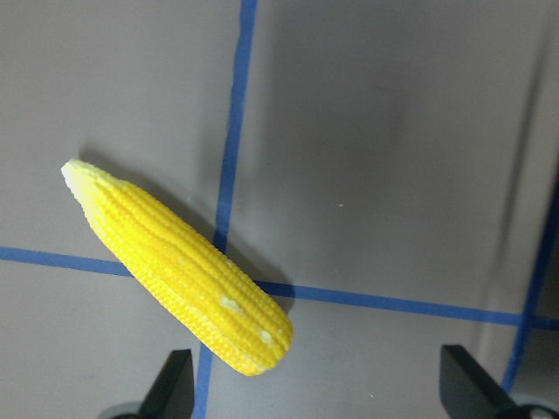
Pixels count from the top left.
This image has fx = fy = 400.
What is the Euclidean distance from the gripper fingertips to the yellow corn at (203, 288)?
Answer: The yellow corn at (203, 288) lies roughly 0.115 m from the fingertips.
